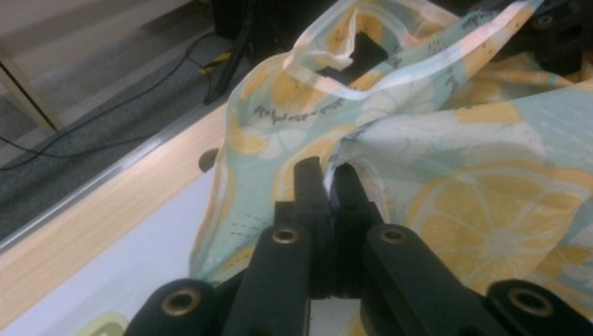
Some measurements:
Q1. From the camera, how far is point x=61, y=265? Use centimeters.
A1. 38.1 centimeters

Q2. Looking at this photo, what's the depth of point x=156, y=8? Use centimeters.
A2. 146.6 centimeters

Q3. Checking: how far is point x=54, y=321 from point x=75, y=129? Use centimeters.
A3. 127.2 centimeters

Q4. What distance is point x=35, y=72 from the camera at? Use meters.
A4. 1.188 meters

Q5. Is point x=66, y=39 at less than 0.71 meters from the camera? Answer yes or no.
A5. no

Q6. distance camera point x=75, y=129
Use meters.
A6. 1.347 meters

